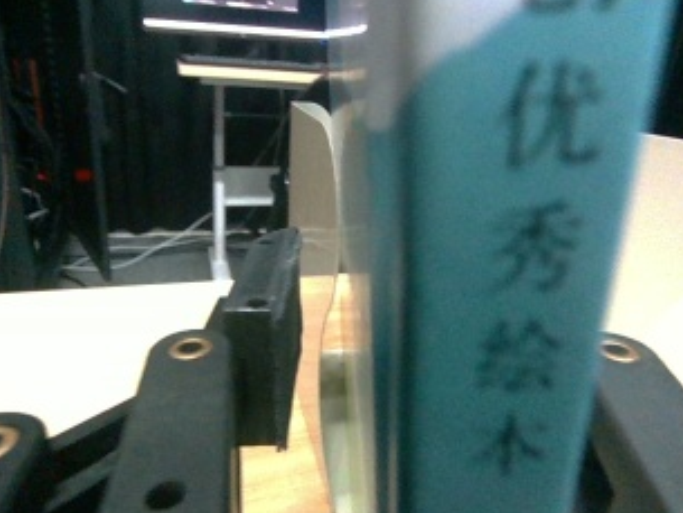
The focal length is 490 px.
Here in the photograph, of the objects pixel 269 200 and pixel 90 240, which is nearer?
pixel 90 240

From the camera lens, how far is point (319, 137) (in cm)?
21.5

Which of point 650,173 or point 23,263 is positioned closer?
point 650,173

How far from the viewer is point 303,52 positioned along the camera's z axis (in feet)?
5.617

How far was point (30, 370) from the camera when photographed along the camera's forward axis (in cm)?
30.1

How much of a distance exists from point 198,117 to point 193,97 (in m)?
0.075

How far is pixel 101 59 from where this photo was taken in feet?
5.479

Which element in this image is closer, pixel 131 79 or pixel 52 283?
pixel 52 283

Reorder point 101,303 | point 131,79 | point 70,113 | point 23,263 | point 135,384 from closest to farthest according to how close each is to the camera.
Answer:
point 135,384, point 101,303, point 23,263, point 70,113, point 131,79

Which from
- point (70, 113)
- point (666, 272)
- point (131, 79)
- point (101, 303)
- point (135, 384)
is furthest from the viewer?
point (131, 79)

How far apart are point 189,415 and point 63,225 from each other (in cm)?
183.8

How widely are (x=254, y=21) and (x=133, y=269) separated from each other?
968 millimetres

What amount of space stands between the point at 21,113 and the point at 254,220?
0.902 metres

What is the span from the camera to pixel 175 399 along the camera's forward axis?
0.205 feet

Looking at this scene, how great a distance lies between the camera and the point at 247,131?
6.000 ft

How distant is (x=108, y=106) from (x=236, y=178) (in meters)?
0.532

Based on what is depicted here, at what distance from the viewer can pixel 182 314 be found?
37.8cm

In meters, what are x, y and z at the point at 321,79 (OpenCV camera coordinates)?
(-0.047, -0.411, 1.127)

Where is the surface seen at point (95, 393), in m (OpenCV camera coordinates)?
(-0.148, 0.082, 0.287)

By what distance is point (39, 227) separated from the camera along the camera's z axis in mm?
1495

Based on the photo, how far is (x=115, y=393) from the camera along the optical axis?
288mm

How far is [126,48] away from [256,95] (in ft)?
1.551

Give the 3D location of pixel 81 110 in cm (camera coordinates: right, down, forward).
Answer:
(-73.1, -40.9, 134.1)
